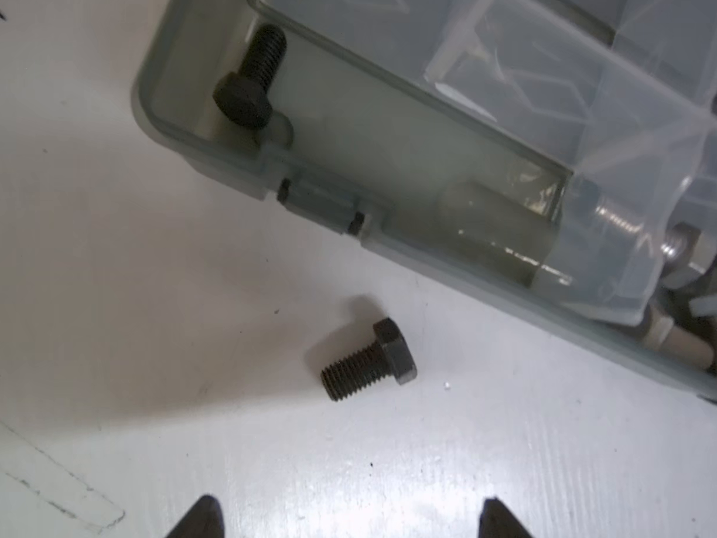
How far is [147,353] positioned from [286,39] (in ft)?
0.397

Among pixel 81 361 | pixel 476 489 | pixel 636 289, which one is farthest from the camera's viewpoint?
pixel 476 489

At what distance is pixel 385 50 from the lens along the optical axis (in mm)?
146

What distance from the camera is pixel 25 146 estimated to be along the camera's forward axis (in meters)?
0.137

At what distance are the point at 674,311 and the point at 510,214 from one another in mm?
88

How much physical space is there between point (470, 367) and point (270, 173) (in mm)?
111

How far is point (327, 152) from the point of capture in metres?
0.155

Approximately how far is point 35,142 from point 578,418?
238 millimetres

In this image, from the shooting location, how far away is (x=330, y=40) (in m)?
0.152

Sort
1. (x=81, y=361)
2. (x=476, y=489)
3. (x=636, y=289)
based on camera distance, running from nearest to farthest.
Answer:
(x=636, y=289)
(x=81, y=361)
(x=476, y=489)

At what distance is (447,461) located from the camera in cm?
16.1

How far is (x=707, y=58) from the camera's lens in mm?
126

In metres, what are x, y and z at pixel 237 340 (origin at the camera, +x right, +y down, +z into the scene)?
(-0.046, 0.026, 0.147)

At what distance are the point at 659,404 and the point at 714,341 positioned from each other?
3.5cm

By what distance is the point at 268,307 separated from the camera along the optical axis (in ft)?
0.492

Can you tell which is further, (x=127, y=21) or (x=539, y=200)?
(x=539, y=200)

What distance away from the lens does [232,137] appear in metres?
0.148

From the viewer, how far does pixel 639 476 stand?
7.03 inches

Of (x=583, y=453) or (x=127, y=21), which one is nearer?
(x=127, y=21)

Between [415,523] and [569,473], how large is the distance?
7.4 centimetres

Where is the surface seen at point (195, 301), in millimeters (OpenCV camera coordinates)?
(-61, 12, 145)

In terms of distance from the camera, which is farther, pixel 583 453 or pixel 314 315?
pixel 583 453

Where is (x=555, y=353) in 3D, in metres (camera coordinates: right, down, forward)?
(0.087, 0.035, 0.173)
